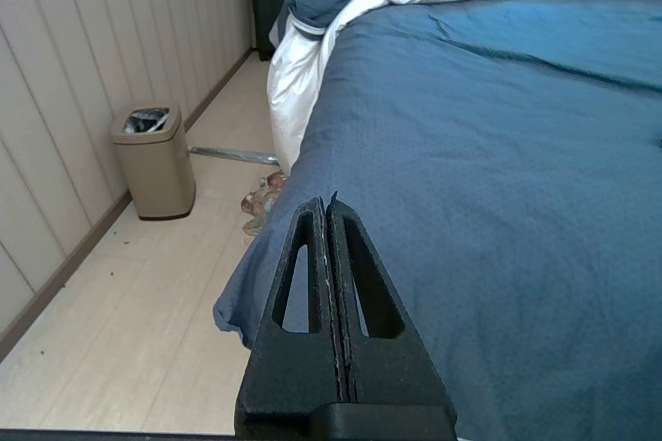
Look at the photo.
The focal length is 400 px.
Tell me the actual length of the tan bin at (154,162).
The longest side of the tan bin at (154,162) is approximately 0.307 metres.
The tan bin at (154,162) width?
Measured across, the tan bin at (154,162) comes to 0.173 metres.
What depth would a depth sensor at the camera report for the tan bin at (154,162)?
Along the camera's viewing axis, the tan bin at (154,162) is 0.957 metres out.
